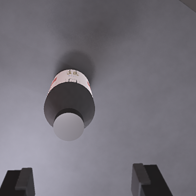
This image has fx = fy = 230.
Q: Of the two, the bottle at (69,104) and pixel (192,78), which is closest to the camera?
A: bottle at (69,104)
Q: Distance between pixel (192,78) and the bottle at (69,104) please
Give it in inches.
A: 9.6
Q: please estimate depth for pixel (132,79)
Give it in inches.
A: 14.8
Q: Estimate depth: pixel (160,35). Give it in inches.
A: 14.1
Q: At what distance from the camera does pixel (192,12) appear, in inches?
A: 13.9
